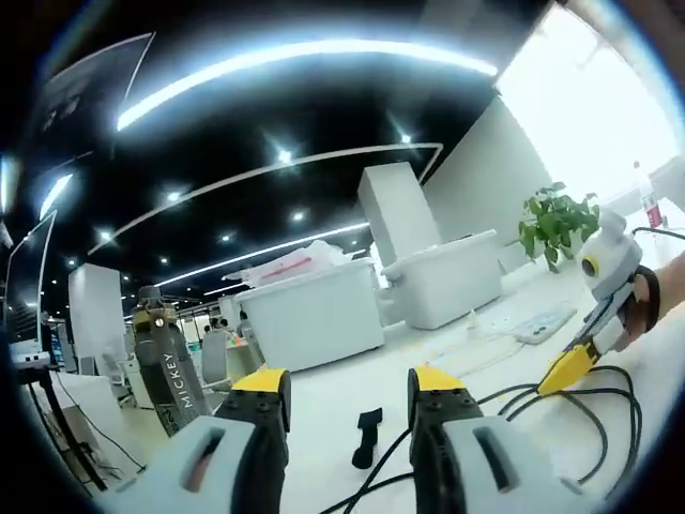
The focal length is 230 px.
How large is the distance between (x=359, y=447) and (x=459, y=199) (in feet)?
12.598

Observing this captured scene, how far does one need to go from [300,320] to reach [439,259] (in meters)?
0.448

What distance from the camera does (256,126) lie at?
207.8cm

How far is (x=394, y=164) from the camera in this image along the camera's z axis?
3.199 meters

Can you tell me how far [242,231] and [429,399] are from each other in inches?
182.95

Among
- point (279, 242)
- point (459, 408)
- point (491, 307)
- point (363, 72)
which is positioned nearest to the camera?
point (459, 408)

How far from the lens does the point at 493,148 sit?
227.5cm

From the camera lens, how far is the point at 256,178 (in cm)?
292.6

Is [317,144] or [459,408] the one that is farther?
[317,144]

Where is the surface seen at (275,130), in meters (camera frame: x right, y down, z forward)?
(-0.884, -1.542, 2.239)

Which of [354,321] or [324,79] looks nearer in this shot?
[354,321]

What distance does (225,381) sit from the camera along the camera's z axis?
1.245 meters

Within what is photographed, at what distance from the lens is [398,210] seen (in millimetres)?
3017

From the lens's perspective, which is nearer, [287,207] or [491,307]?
[491,307]

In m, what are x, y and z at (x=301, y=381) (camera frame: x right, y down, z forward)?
(-0.126, 0.310, 0.512)

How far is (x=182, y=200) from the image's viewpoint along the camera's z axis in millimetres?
2377

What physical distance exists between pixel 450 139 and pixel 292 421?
12.631 ft

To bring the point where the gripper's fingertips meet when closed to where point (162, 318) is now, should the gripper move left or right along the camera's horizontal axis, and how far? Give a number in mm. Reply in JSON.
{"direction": "left", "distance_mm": 191}

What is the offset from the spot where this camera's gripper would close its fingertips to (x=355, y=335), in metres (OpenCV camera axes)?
(0.018, 0.168, 0.513)

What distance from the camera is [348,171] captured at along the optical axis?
344.8 cm

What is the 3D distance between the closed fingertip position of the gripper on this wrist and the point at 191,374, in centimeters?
19.1

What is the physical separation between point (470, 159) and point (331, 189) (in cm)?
236.5

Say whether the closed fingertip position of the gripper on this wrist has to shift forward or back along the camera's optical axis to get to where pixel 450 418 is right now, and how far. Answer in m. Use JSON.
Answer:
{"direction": "back", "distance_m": 0.067}

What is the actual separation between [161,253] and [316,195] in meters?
3.568

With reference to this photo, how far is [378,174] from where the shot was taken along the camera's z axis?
10.210ft

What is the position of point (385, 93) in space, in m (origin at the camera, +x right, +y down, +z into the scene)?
(0.405, -1.917, 2.050)

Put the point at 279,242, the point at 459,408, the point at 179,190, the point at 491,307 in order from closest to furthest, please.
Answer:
the point at 459,408 < the point at 491,307 < the point at 179,190 < the point at 279,242
